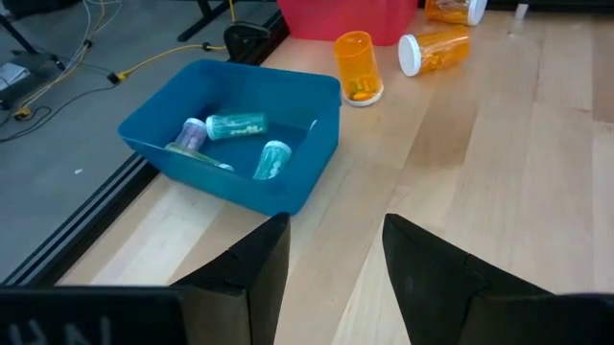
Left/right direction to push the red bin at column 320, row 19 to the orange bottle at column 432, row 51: right.
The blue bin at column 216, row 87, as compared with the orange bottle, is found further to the left in the image.
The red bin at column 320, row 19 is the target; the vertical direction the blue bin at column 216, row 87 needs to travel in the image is up.
